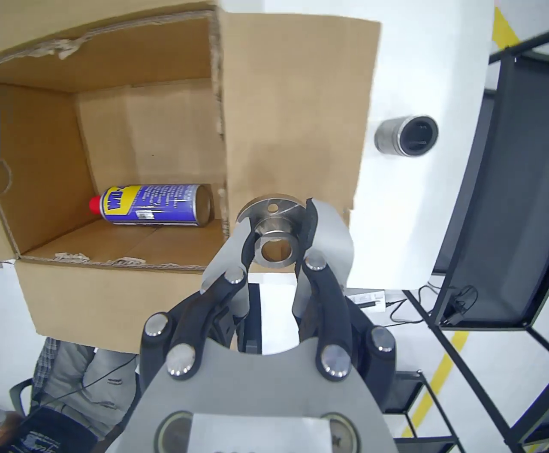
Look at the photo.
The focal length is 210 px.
How far does the camera sit from the spot at (474,65) (metres)? A rough figure will do.
The distance from the camera to the spot at (474,65) is 0.26 meters.

How far does the camera sit from the spot at (199,132) (metres)? A rough figure will do.
The distance from the camera to the spot at (199,132) is 0.32 meters.

How far does the camera sit from the flanged metal bushing @ (274,253) (metres)? A rough figure will do.
The distance from the camera to the flanged metal bushing @ (274,253) is 0.13 meters.

How far does the camera sit from the spot at (45,176) (metres)? A rough figure will do.
The distance from the camera to the spot at (45,176) is 0.28 meters.

How far does the camera sit from the spot at (405,38) (metres)? A rough figure will do.
The distance from the camera to the spot at (405,38) is 0.26 meters.

